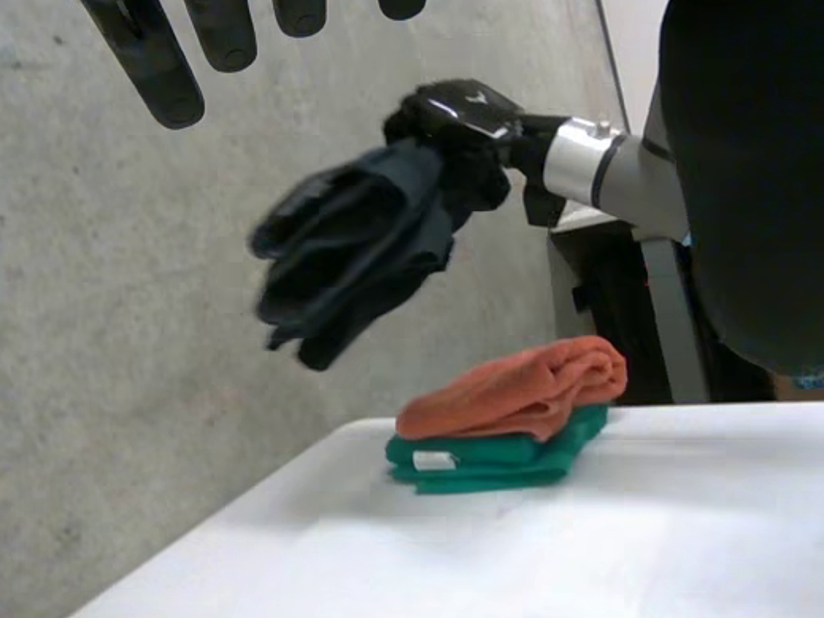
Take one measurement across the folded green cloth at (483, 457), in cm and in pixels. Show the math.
Physical span ≈ 22.3 cm
Edge pixels: (391, 472), (587, 442)
Apparent span = √((587 − 391)² + (472 − 442)²) = 198 px
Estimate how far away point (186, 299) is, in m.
0.798
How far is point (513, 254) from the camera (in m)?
1.601
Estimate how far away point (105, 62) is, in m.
0.756
